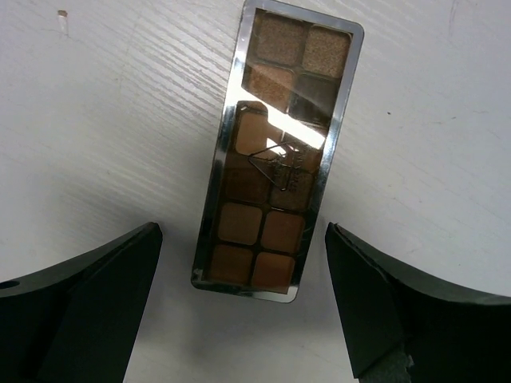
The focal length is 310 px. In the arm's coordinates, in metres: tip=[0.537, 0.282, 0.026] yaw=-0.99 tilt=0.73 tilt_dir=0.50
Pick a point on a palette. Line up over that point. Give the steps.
Palette: at (297, 53)
Spot straight below the gripper: (242, 230)
Error right in the picture: about 0.025 m
Error up in the picture: about 0.080 m
Picture right, in the arm's axes = (cos(yaw), sin(yaw)) = (cos(-0.99), sin(-0.99)) = (0.549, -0.836)
Picture up, in the arm's axes = (-sin(yaw), cos(yaw)) = (0.836, 0.549)
Move = error right * picture right + error up * picture up = 0.025 * (0.549, -0.836) + 0.080 * (0.836, 0.549) = (0.081, 0.023) m
New position = tip + move = (0.537, 0.282) + (0.081, 0.023) = (0.618, 0.305) m
Distance to move = sqrt(0.081^2 + 0.023^2) = 0.084 m
Lined up before the move (within 0.02 m)? 0.084 >= 0.02, so no
